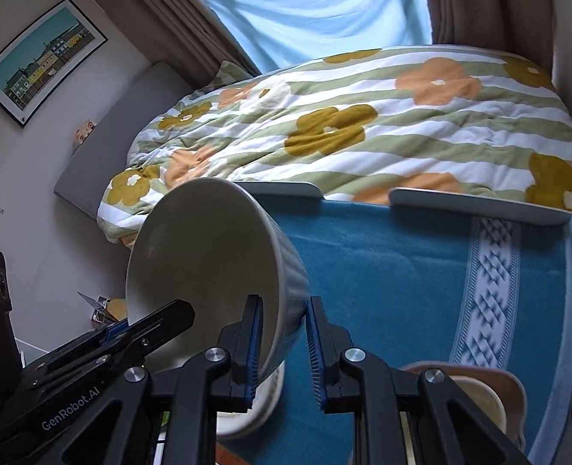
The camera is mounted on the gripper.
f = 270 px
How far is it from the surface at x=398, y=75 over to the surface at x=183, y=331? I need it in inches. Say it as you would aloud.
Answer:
Thirty-eight inches
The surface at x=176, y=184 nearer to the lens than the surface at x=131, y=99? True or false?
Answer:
True
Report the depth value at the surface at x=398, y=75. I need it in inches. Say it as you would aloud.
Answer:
Twenty-nine inches
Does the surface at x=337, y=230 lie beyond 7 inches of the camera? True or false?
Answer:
True
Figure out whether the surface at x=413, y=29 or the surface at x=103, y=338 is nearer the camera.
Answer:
The surface at x=103, y=338
